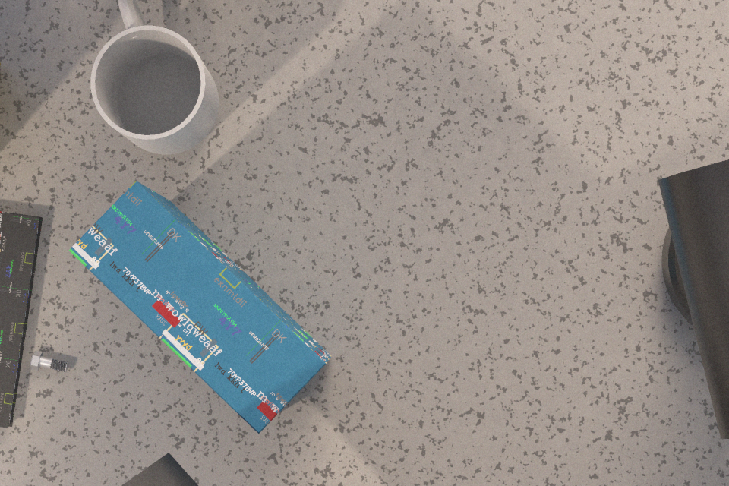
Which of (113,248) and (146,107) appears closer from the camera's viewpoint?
(113,248)

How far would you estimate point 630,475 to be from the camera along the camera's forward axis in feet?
4.197

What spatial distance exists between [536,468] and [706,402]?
0.438 ft

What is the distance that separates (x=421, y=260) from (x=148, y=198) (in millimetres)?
266

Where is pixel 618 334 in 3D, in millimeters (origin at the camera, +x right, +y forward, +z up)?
(186, 1283, -67)

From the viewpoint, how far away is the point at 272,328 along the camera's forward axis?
108.7 cm

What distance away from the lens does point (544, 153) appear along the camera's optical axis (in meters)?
1.289

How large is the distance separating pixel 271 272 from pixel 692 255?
66.8 cm

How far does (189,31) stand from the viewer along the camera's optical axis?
129.2 centimetres

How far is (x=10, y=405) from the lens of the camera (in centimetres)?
126.7

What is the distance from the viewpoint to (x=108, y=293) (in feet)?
4.214

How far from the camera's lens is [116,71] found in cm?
124.9

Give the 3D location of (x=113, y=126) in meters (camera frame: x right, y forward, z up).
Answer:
(-0.169, 1.177, 0.078)

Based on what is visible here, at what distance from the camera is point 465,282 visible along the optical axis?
4.215 ft

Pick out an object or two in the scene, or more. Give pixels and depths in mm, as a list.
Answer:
- box (200,304): 1088 mm
- bolt (47,362): 1272 mm

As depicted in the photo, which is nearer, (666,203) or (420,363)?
(666,203)

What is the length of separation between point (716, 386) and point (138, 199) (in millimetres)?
524

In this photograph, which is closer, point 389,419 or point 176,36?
point 176,36
